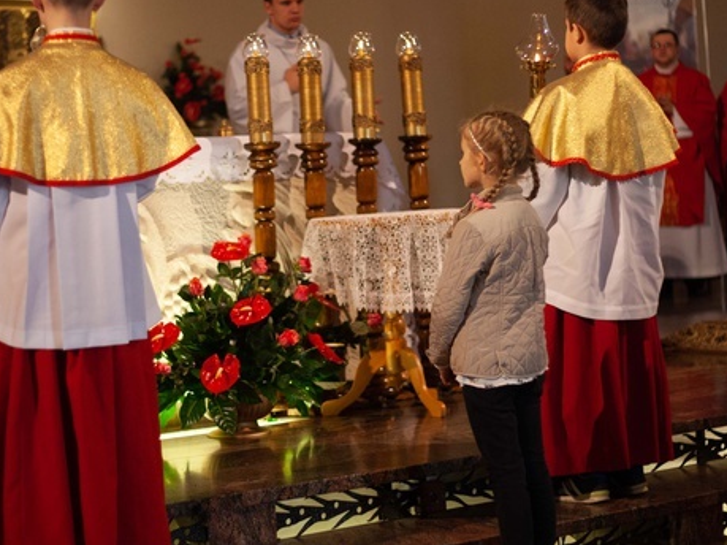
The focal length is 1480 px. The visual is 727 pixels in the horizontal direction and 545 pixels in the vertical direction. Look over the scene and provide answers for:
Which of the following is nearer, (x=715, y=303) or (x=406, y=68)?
(x=406, y=68)

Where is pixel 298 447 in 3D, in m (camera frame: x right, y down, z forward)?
(-0.22, 0.59, 5.00)

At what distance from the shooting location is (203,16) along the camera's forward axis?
9.75 metres

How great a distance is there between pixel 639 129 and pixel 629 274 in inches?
17.8

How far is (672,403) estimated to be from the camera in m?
5.67

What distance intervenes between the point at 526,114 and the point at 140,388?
1595mm

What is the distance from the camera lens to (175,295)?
18.7 ft

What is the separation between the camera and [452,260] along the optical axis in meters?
3.85

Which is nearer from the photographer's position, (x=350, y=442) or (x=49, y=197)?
(x=49, y=197)

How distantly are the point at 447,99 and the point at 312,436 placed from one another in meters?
6.24

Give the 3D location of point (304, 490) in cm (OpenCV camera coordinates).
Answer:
(-17, 63, 432)

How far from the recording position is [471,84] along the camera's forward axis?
11.3 meters

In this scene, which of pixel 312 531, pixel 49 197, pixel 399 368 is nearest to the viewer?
pixel 49 197

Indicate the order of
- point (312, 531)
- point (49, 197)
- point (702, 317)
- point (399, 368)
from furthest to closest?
point (702, 317)
point (399, 368)
point (312, 531)
point (49, 197)

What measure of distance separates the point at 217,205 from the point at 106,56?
2163mm

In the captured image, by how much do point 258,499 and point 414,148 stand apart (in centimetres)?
235

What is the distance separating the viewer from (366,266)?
546cm

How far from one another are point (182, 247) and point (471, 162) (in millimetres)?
2118

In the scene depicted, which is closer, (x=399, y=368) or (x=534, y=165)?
(x=534, y=165)

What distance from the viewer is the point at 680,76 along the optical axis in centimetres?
1092

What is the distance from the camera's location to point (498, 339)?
3811 mm

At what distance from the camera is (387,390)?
591 cm

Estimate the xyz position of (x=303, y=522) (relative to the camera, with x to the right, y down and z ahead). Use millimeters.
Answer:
(-177, 731, 4357)
